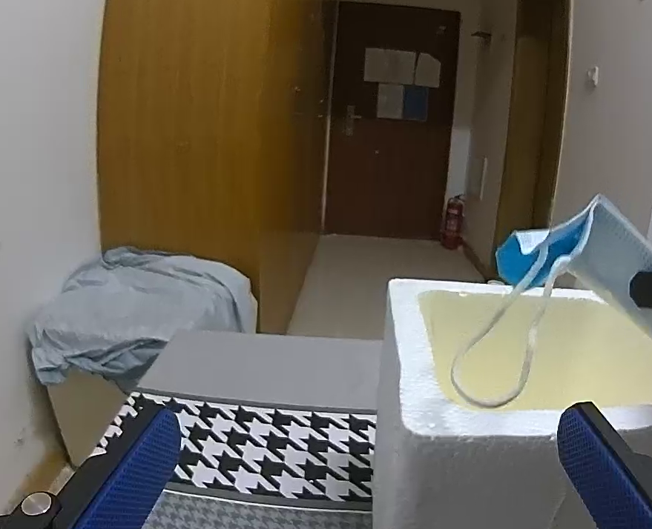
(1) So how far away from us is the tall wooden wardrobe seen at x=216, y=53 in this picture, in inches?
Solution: Approx. 50.1 in
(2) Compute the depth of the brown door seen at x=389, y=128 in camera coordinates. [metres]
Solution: Approx. 3.735 m
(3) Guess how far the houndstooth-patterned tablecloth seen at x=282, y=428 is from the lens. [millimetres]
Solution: Approx. 402 mm
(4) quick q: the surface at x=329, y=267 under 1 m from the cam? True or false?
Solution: False
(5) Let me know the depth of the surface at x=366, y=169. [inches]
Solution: Approx. 151.6 in
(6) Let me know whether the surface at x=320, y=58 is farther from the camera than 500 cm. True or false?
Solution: False
